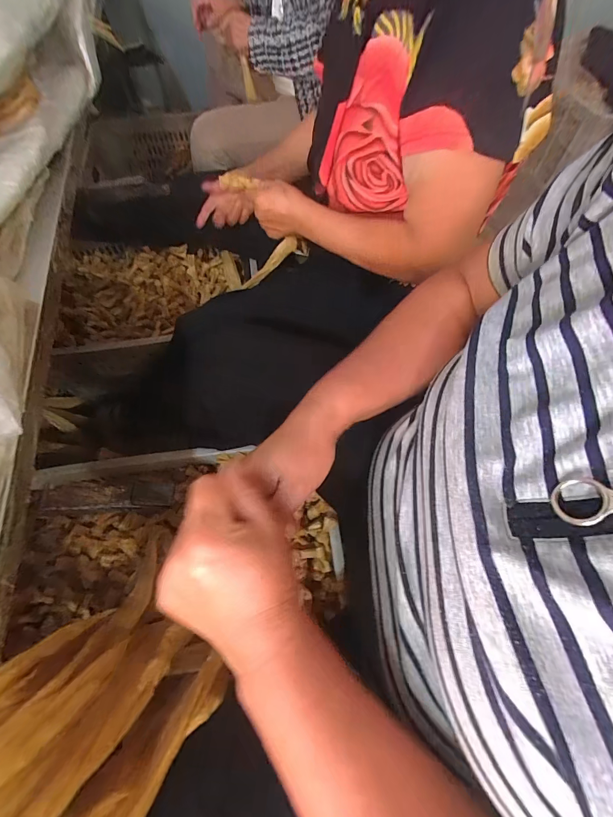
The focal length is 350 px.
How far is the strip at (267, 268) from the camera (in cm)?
65.0
